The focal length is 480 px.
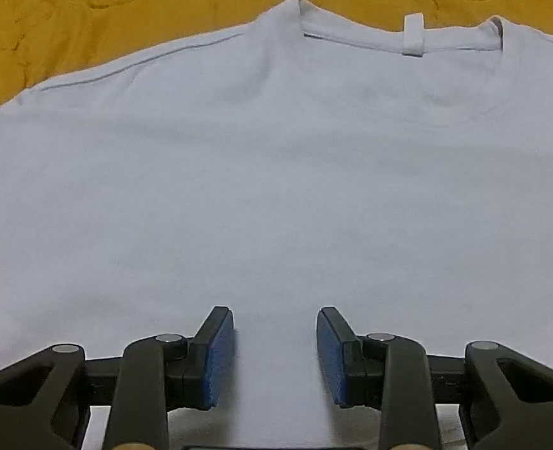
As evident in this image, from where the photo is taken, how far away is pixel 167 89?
0.25 m

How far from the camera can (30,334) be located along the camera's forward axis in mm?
153

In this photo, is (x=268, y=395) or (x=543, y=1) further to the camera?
(x=543, y=1)

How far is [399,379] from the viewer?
0.09 metres

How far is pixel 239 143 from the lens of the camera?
0.22 m

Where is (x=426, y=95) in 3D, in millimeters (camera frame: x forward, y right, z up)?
(250, 86, 73)

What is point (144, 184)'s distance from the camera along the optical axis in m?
0.20

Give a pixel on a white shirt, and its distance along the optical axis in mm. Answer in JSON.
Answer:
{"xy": [335, 175], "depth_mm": 209}

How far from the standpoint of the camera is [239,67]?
0.846 feet

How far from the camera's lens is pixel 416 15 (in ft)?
0.96

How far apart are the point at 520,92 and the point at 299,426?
234 mm

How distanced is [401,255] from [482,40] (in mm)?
201

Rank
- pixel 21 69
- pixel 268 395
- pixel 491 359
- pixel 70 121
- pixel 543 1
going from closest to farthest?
1. pixel 491 359
2. pixel 268 395
3. pixel 70 121
4. pixel 21 69
5. pixel 543 1

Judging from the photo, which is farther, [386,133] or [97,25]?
[97,25]

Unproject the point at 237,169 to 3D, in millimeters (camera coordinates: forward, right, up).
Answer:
(210, -18, 25)

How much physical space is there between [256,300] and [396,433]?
0.10m

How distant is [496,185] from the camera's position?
205 mm

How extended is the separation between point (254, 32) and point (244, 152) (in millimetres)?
103
